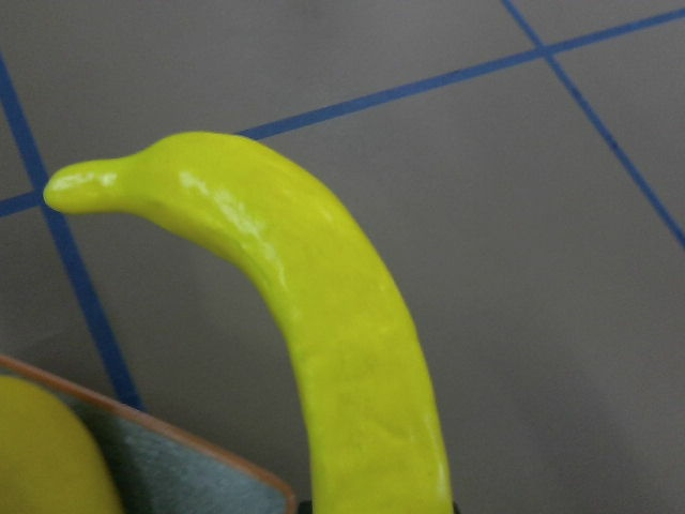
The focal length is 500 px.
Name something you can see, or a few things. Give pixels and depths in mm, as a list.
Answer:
- banana (344, 352): 99 mm

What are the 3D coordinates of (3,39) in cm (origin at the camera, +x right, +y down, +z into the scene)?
(-21.3, -13.9, 31.0)

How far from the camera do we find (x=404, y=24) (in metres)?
0.365

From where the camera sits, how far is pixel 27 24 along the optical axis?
316 millimetres

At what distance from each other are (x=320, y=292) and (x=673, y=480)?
292 mm

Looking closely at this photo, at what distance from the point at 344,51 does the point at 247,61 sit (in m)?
0.068

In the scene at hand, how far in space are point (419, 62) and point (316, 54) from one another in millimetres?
74

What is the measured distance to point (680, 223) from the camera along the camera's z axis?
34.5cm

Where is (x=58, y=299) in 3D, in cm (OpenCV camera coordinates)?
(-15.1, 2.1, 26.4)

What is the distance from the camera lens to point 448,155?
33.3cm

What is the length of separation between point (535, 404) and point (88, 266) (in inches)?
10.35

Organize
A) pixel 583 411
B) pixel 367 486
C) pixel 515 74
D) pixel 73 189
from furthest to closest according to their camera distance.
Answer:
1. pixel 515 74
2. pixel 583 411
3. pixel 73 189
4. pixel 367 486

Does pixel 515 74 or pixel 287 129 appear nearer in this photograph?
pixel 287 129

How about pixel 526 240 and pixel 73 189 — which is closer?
pixel 73 189

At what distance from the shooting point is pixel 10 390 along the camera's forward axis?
0.193 m

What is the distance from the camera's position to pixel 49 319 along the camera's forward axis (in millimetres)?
260

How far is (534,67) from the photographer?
1.219 ft

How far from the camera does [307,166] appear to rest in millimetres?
313
